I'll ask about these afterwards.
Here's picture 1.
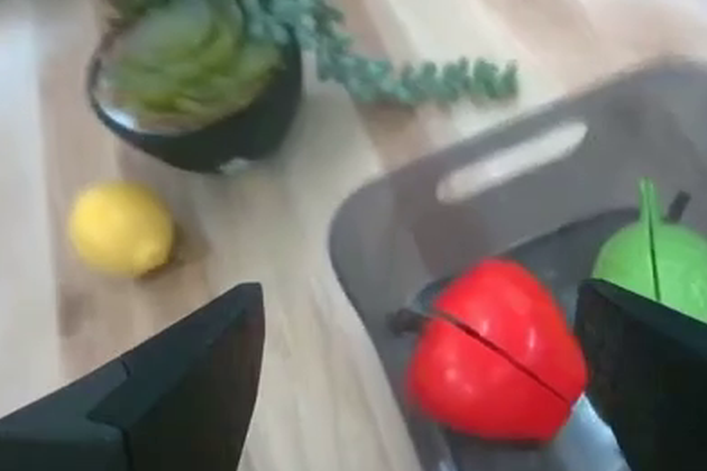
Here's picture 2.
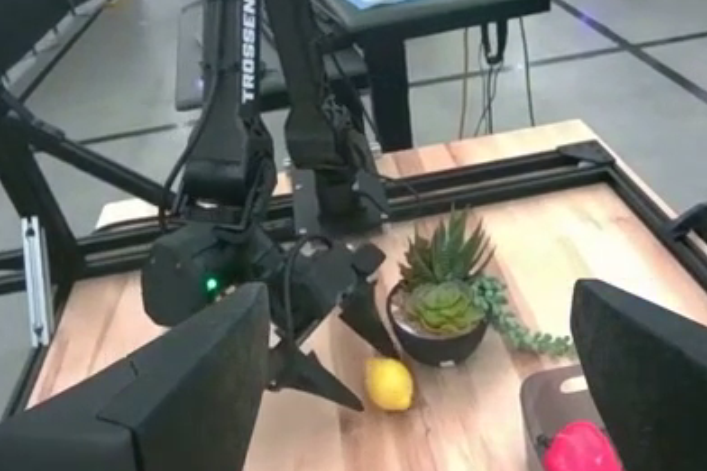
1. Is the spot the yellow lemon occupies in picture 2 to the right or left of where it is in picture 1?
right
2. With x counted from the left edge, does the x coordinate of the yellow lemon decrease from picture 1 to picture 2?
no
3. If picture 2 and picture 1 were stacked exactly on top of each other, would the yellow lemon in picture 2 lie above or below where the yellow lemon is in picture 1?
below
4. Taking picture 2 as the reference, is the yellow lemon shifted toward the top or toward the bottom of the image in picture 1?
toward the top
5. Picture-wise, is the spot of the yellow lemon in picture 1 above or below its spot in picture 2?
above
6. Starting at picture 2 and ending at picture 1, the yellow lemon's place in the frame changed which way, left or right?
left
